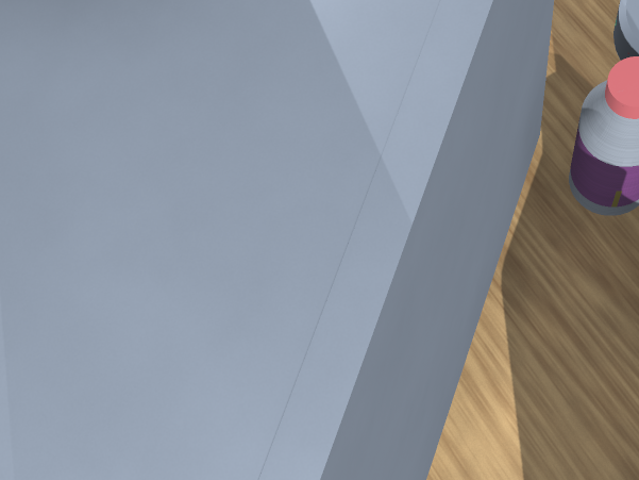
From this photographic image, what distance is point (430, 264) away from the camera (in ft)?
1.108

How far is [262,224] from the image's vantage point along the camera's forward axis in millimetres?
294

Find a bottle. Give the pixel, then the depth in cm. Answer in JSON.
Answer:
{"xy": [621, 137], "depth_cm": 49.8}

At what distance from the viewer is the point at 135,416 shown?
279mm

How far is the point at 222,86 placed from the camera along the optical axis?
31.4cm

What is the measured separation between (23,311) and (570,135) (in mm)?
417

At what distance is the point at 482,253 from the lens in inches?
19.25

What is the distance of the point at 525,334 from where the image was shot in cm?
56.8

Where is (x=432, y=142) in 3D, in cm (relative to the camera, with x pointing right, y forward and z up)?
(3.6, 29.3, 3.1)

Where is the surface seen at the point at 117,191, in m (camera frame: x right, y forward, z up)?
(-0.067, 0.307, 0.016)

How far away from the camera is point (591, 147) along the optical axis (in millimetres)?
517

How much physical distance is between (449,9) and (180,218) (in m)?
0.114

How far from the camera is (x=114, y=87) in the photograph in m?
0.322

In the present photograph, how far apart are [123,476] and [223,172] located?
10.0 cm
